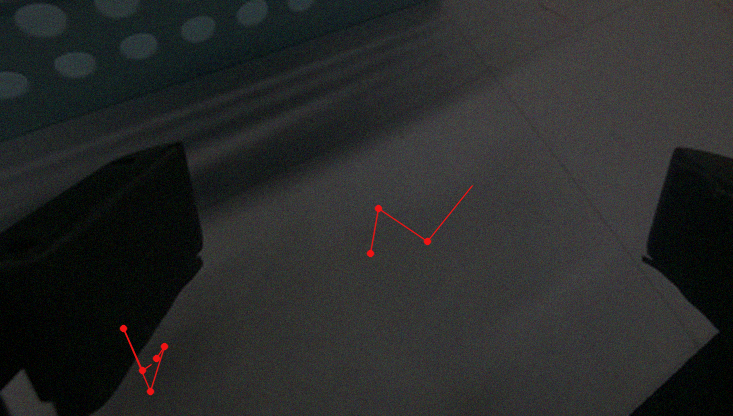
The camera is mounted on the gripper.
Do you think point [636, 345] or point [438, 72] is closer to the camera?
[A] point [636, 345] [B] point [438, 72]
[A] point [636, 345]

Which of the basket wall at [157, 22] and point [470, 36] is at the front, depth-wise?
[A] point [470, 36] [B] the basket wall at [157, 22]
[B] the basket wall at [157, 22]

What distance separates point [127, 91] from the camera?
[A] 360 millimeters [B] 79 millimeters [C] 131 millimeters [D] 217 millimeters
[C] 131 millimeters

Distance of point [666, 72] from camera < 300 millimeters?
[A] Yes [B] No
[A] Yes

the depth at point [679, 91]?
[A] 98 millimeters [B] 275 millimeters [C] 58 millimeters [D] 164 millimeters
[D] 164 millimeters

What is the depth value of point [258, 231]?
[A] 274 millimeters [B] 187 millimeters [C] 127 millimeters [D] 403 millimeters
[C] 127 millimeters

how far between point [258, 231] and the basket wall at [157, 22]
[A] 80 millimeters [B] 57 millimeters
[B] 57 millimeters

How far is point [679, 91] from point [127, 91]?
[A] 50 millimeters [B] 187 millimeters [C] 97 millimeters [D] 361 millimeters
[B] 187 millimeters

